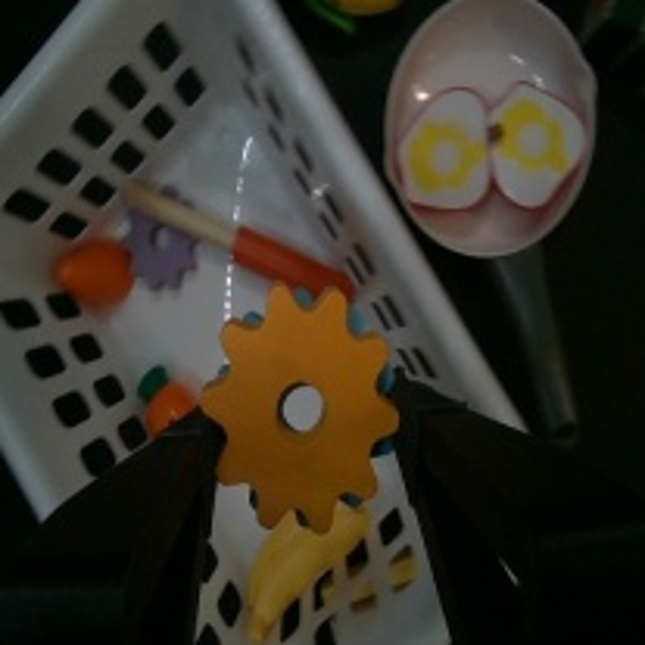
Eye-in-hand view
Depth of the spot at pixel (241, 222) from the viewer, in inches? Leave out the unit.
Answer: 13.0
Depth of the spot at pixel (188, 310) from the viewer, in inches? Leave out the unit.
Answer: 13.2
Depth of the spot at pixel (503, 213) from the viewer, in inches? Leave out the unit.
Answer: 11.5
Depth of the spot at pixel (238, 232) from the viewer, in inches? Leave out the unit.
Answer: 12.4
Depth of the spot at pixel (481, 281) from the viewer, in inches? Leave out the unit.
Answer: 12.6
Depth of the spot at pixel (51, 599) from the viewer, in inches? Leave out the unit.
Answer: 2.6
